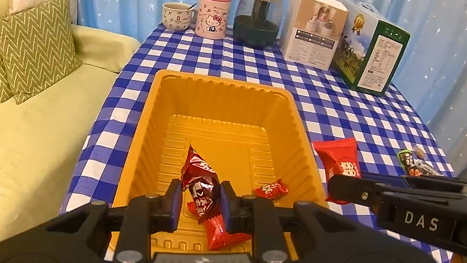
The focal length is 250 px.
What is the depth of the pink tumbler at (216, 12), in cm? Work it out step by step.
Actual size ≈ 8.5 cm
Opposite edges: (197, 9), (229, 14)
Apparent size = √((229 - 197)² + (14 - 9)²) = 32 px
Distance = focal length × actual size / apparent size = 250 × 8.5 / 32 = 66.4 cm
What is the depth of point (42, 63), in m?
0.878
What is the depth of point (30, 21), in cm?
77.3
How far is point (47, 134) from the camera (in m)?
0.761
